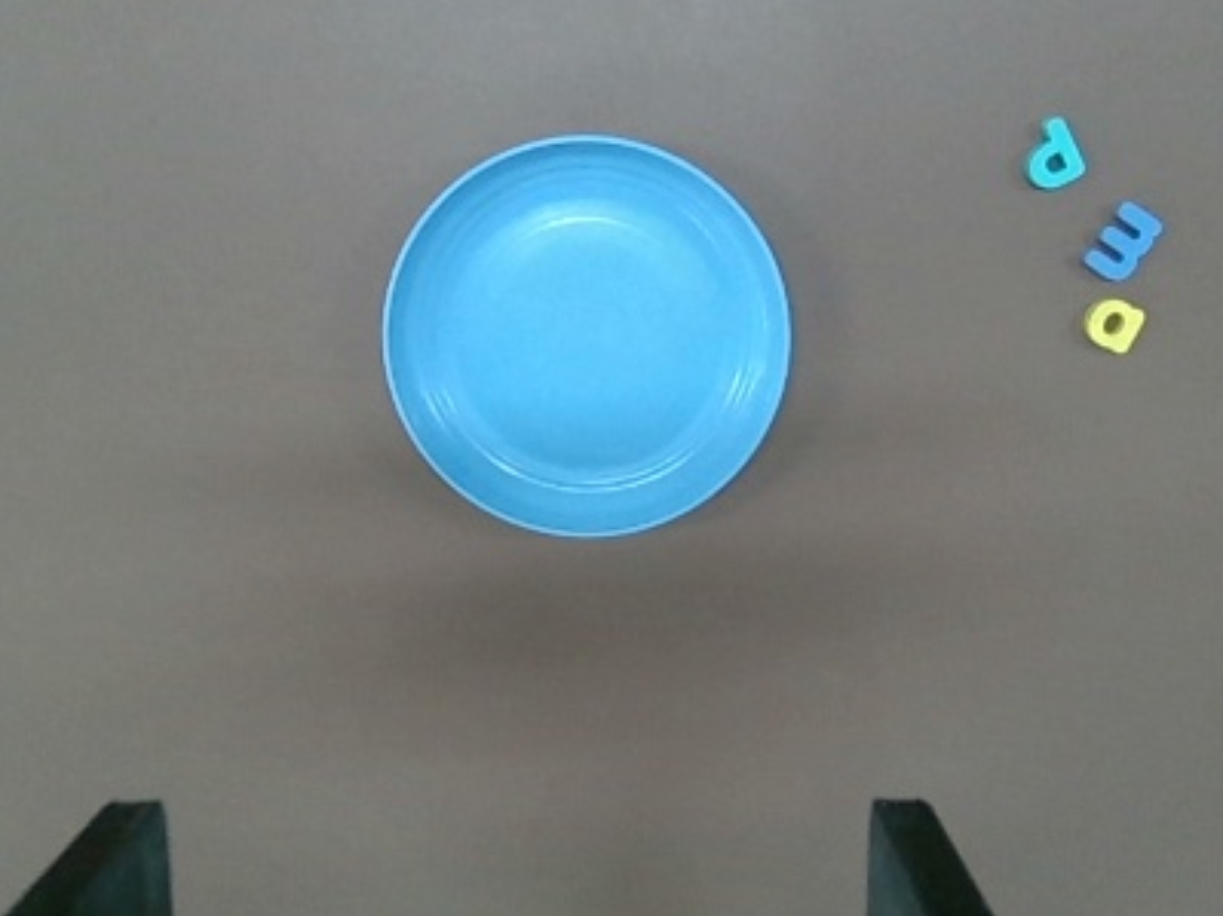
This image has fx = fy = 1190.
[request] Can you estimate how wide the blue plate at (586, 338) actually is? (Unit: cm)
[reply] 20.0 centimetres
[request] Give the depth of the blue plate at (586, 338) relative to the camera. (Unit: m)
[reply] 0.598 metres
